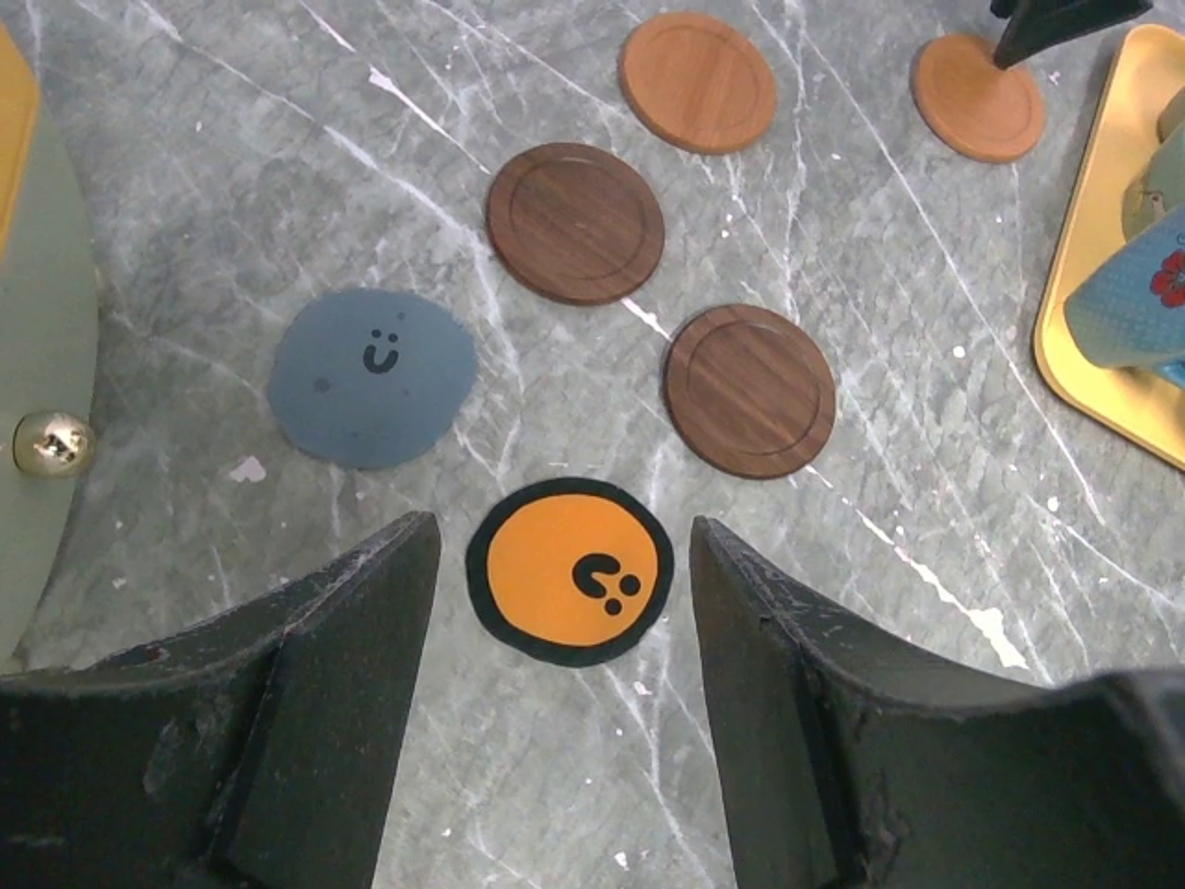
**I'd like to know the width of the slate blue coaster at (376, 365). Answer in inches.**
Something like 3.2 inches.

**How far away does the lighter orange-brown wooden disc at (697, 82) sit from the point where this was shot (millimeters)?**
398 millimeters or so.

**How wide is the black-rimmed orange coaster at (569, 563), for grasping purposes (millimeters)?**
It measures about 87 millimeters.

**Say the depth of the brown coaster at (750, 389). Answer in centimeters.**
Roughly 35.6 centimeters from the viewpoint.

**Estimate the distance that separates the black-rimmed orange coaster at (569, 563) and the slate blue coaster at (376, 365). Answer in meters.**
About 0.123 meters, straight-line.

